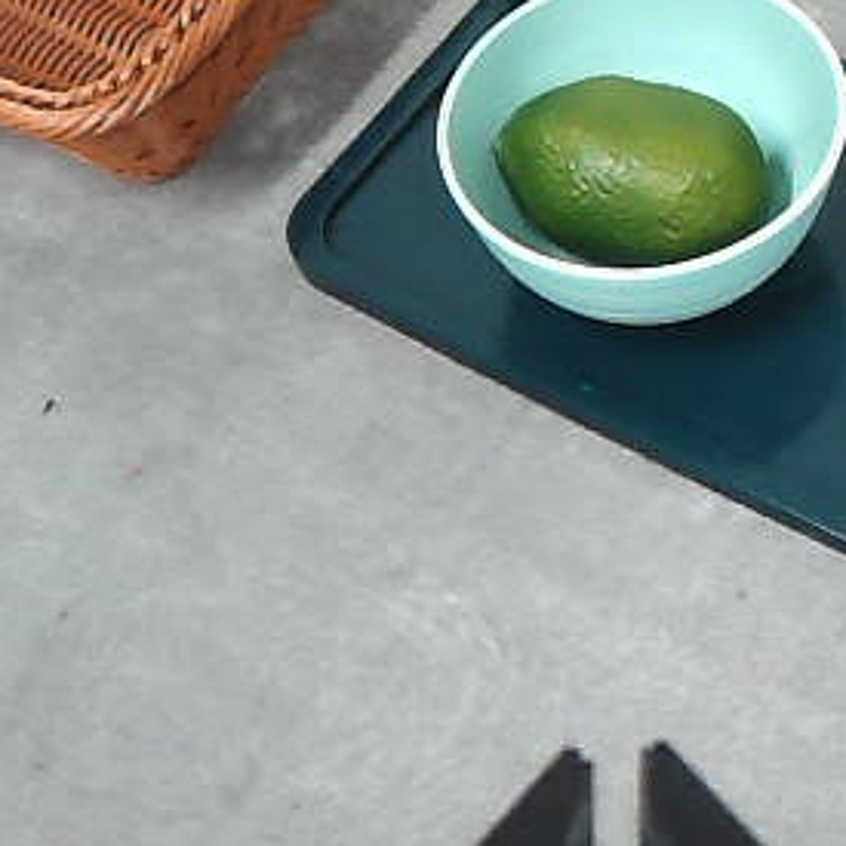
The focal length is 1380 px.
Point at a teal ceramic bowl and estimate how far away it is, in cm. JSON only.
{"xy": [702, 32], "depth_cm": 43.6}
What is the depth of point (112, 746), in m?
0.39
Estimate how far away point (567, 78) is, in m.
0.44
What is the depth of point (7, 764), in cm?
38.9
